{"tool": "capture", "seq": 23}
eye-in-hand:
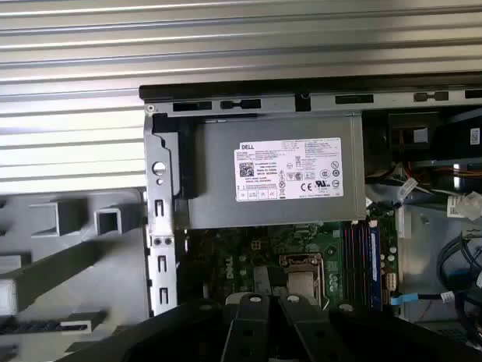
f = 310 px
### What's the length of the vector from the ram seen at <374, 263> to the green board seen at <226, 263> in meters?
0.169 metres.

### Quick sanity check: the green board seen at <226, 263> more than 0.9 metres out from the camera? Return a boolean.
False

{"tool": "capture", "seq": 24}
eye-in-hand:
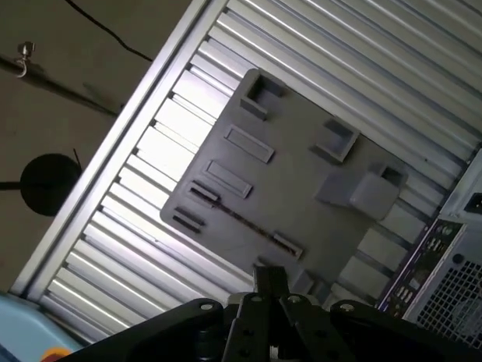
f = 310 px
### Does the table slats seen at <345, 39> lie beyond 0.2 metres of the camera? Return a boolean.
True

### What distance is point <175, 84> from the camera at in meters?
0.364 metres.

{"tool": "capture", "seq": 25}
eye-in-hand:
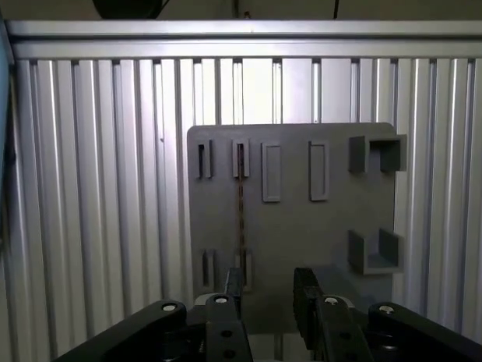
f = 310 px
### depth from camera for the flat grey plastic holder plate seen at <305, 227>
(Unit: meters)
0.309 metres.

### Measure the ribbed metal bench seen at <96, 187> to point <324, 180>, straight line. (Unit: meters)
0.228 metres.

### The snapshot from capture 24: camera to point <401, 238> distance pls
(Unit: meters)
0.364 metres.

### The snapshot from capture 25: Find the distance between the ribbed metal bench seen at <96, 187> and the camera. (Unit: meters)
0.310 metres.

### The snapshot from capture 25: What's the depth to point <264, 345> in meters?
0.326 metres.

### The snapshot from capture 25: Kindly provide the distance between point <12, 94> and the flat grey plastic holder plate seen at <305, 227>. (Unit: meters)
0.317 metres.

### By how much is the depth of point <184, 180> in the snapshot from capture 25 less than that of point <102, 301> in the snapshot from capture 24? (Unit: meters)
0.054 metres.

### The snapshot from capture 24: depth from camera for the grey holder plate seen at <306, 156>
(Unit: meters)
0.355 metres.

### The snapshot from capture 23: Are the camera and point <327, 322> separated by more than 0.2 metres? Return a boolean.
False

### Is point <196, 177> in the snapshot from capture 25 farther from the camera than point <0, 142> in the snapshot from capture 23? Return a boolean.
False

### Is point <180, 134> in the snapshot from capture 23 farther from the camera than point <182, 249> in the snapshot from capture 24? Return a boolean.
False

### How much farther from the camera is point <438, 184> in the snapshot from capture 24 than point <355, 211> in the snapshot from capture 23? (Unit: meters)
0.139 metres.

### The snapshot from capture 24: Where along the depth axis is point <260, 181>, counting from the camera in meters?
0.355 metres.

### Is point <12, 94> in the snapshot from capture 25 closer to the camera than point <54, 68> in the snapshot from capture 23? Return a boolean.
True

